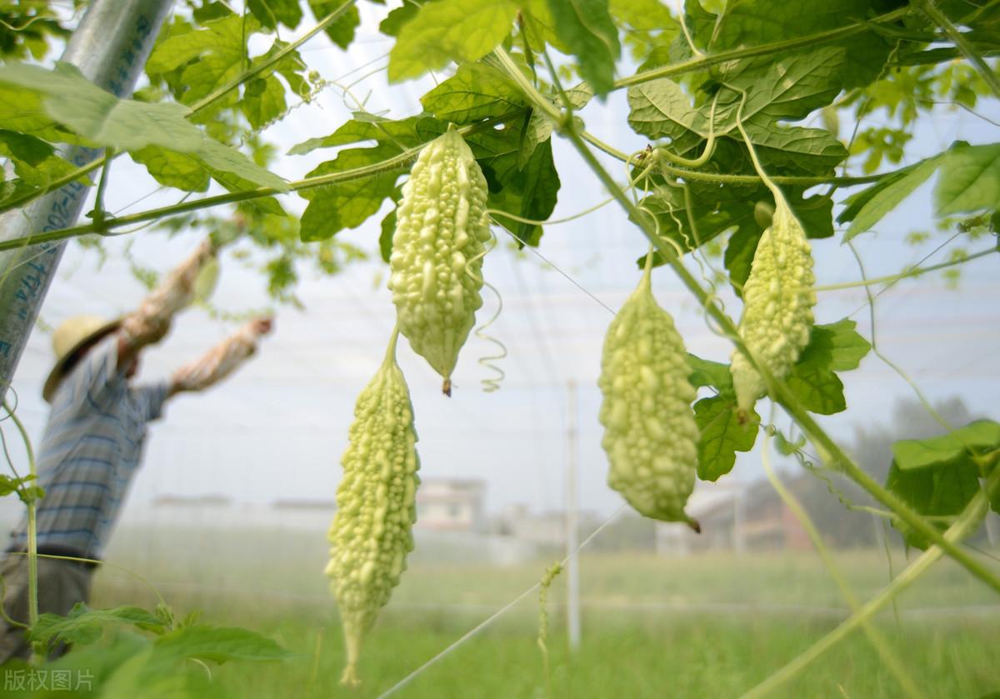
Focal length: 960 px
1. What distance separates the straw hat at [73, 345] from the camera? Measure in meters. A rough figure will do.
2.74 meters from the camera.
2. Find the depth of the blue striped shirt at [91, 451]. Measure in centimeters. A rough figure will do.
Around 250 centimeters.
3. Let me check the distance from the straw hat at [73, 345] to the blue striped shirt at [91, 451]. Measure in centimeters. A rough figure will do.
Roughly 39 centimeters.
